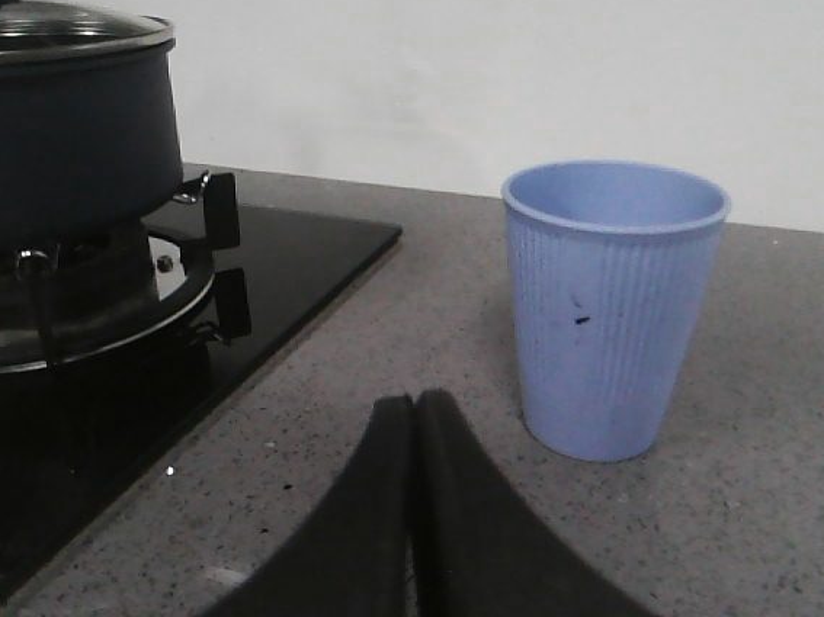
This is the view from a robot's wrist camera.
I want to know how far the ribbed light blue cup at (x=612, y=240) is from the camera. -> 0.23 m
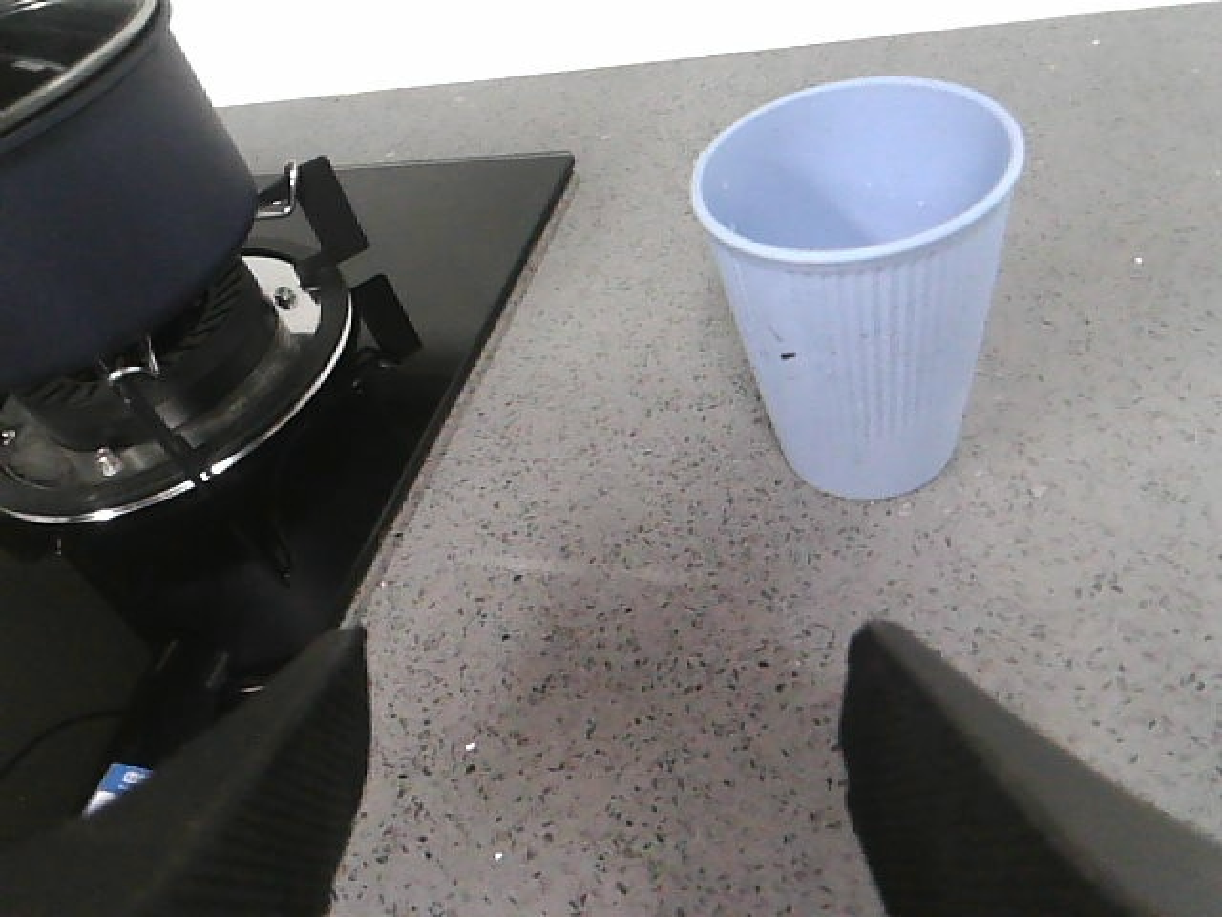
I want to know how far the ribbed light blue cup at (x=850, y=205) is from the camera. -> 0.30 m
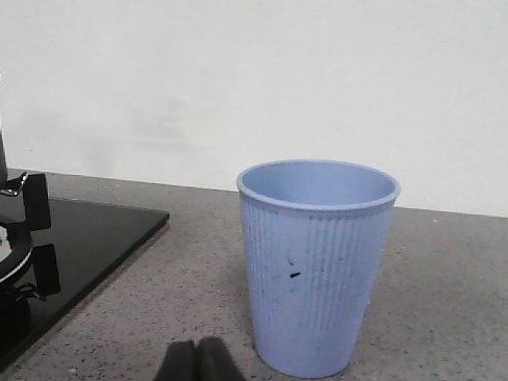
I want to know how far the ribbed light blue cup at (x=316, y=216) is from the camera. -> 0.23 m
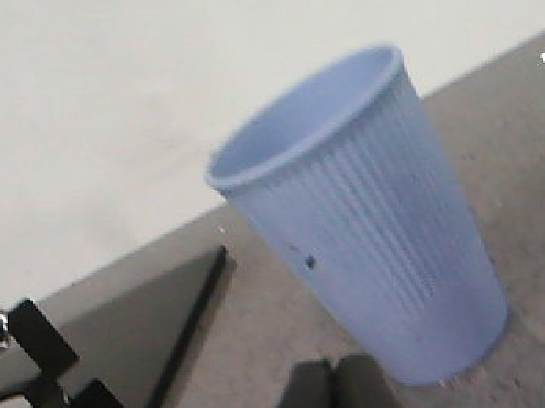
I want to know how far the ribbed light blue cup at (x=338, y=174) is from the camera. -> 0.24 m
